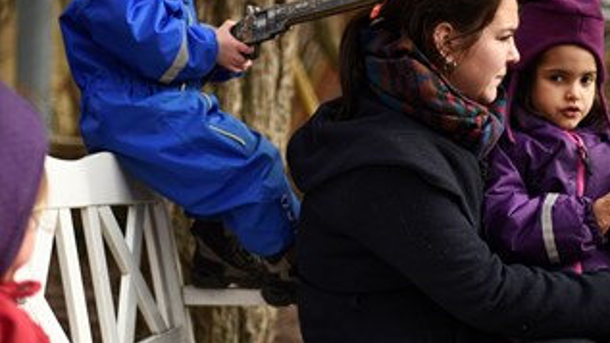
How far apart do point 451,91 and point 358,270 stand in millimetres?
402

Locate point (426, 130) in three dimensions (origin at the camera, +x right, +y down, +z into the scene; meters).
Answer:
(0.24, -0.08, 2.61)

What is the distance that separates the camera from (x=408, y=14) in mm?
2790

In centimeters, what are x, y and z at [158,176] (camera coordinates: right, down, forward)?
(-35, 1, 318)

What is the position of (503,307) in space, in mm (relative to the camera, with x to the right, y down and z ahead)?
(377, 258, 2492)

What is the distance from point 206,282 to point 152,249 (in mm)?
207

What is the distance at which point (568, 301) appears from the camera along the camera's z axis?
254 cm

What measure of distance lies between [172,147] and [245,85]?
1.30m

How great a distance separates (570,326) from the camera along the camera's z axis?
2.54 m

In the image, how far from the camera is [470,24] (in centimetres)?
277

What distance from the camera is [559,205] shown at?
2745mm

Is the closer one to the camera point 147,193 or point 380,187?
point 380,187

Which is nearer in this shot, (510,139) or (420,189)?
(420,189)

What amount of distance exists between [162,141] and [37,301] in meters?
0.67

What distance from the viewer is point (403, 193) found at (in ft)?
8.21

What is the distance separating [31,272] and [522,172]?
112 centimetres

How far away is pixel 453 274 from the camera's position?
246 cm

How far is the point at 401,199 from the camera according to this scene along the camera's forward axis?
2.50 meters

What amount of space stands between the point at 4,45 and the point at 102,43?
17.6 metres

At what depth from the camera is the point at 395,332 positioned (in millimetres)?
2586
